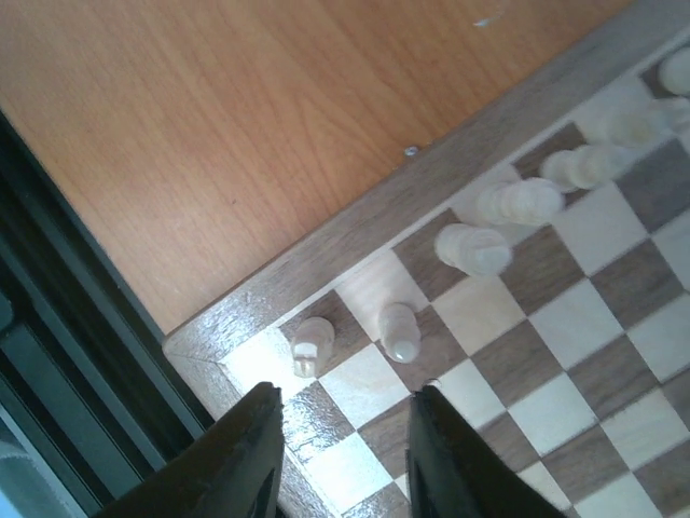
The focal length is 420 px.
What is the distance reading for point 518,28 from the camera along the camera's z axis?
0.635ft

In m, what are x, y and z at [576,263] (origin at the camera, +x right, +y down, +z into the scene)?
(0.099, 0.002, 0.181)

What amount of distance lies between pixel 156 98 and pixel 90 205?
0.063 meters

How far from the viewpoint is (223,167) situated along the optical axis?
8.13 inches

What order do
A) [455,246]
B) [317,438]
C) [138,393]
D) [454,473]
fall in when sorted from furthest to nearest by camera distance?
[138,393]
[317,438]
[455,246]
[454,473]

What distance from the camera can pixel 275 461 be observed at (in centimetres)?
9.0

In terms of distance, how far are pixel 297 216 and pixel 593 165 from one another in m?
0.127

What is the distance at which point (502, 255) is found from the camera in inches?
5.03

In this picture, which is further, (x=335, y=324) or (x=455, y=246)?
(x=335, y=324)

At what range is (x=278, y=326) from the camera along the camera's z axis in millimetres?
189

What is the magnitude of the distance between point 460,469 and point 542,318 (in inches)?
5.61

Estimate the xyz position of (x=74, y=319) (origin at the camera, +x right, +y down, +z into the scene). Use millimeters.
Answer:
(-147, 34, 228)

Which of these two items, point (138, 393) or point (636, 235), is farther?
point (138, 393)

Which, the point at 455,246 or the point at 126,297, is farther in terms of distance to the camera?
the point at 126,297

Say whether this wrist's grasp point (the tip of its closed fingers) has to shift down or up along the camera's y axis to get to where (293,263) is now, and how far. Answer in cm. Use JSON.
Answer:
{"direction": "up", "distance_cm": 3.1}

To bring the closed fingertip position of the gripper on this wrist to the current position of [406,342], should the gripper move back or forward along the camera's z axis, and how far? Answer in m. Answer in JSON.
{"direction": "forward", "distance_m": 0.063}

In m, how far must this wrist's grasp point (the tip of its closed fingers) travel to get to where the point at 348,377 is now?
0.097

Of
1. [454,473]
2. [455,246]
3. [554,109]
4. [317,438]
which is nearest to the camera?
[454,473]

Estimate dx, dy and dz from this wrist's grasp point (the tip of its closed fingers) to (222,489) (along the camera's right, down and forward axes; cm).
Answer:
(-1.8, -0.1, -3.6)

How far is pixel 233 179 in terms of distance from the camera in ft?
0.679

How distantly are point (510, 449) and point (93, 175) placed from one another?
23.9 centimetres

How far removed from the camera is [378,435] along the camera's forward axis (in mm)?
193

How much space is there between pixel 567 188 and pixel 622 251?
1.56 inches

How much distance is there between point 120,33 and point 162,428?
0.206 m

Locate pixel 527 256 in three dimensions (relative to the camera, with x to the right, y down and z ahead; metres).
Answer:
(0.078, -0.001, 0.181)

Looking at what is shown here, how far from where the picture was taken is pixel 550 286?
0.182 meters

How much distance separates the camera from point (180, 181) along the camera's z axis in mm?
208
